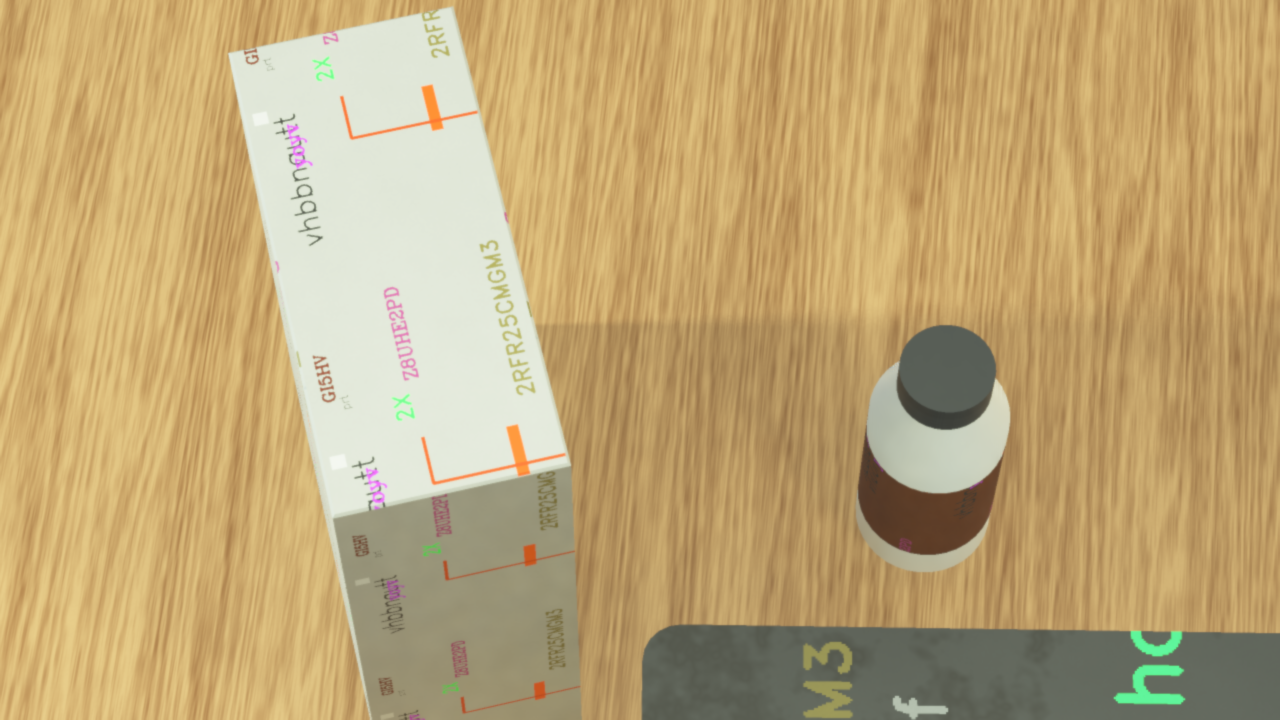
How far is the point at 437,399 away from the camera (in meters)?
0.993

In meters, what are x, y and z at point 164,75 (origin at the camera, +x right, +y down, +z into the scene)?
(-0.169, -0.101, 1.281)

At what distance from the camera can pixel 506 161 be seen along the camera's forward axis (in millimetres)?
1266

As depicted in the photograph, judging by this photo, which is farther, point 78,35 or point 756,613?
point 78,35

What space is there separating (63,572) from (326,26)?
22.6cm

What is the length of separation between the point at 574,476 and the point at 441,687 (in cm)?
12.6

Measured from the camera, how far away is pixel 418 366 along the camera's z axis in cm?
99.7

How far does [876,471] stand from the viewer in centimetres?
115.1

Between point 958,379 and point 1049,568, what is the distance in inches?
4.66

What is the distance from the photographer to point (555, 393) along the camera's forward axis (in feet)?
4.026

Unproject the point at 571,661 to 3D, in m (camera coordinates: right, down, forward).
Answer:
(-0.021, 0.094, 1.118)

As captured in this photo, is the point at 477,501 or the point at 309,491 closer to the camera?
the point at 477,501

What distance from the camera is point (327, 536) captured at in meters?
1.204

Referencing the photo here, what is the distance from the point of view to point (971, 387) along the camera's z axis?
1.106 m

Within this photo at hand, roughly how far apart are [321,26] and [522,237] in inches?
4.43

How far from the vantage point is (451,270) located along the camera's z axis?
101.0cm

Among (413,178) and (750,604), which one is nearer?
(413,178)
